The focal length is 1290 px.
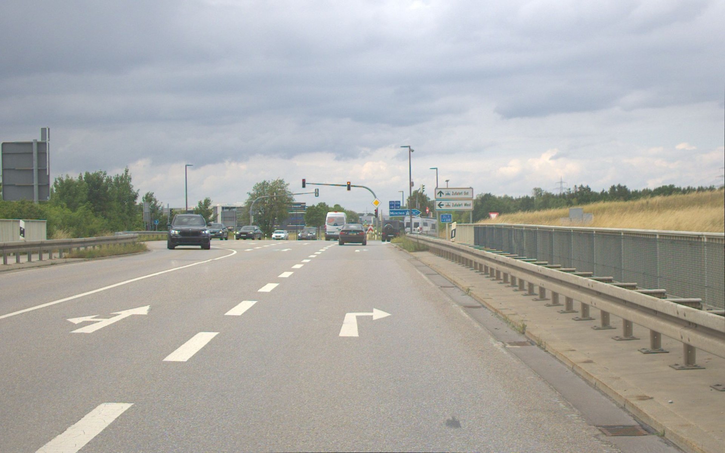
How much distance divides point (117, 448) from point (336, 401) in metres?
2.52

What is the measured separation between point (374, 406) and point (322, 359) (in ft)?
11.4

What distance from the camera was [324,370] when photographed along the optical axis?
1281 cm

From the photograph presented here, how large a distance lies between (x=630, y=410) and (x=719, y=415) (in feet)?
2.69

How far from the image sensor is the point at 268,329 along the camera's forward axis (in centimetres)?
1750

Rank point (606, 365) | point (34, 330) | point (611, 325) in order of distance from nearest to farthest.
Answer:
point (606, 365) → point (611, 325) → point (34, 330)

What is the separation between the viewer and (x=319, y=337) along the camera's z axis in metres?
16.4

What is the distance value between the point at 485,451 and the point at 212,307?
44.3 ft

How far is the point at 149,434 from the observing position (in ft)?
29.4

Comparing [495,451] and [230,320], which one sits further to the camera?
[230,320]

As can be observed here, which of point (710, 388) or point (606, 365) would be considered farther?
point (606, 365)

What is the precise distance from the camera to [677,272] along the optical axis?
1604 centimetres

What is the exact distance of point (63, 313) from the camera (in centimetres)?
2029

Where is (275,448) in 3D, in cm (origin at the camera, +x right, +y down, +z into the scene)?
(-56, 148, 851)

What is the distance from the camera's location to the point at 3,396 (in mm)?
10835

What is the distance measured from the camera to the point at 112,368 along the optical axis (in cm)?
1297

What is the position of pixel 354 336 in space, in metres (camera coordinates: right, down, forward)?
(-0.07, 1.46, 16.49)

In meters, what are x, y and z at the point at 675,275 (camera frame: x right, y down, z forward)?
(3.94, 0.67, 16.17)

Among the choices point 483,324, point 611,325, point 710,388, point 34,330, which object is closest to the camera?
point 710,388

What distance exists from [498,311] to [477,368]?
7.82 metres

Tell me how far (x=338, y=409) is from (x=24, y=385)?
10.4 ft

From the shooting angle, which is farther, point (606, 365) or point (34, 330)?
point (34, 330)

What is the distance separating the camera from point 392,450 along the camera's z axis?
8.43 metres
